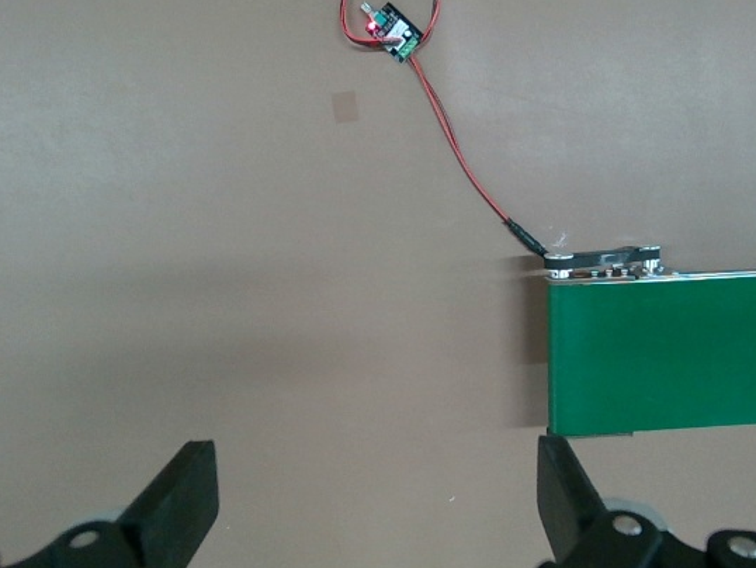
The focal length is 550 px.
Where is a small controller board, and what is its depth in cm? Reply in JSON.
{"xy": [389, 24], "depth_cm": 52.5}
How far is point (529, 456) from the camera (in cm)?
59.8
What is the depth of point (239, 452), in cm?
58.6
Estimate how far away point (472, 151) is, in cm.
55.4
